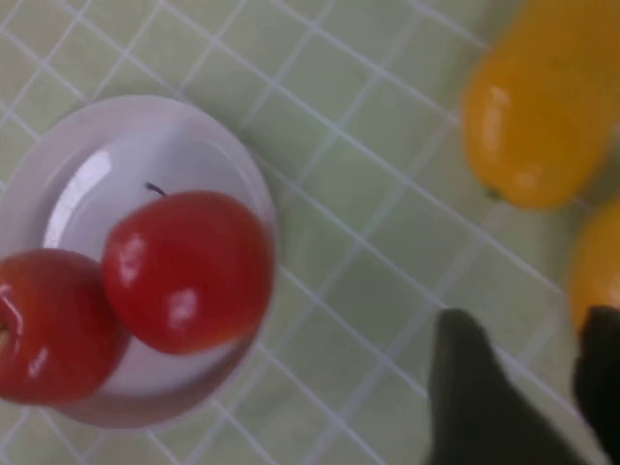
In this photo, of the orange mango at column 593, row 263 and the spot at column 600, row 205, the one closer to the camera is the orange mango at column 593, row 263.
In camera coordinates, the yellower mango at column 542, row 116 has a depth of 24.2 centimetres.
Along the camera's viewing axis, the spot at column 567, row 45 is 24.6 centimetres out.
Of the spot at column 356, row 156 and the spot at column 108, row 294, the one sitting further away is the spot at column 356, row 156.
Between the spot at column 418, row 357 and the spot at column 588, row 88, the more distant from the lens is the spot at column 418, row 357.
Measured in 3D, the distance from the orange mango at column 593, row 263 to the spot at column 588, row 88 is 7.2 centimetres.
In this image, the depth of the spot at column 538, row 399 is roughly 27.6 centimetres.
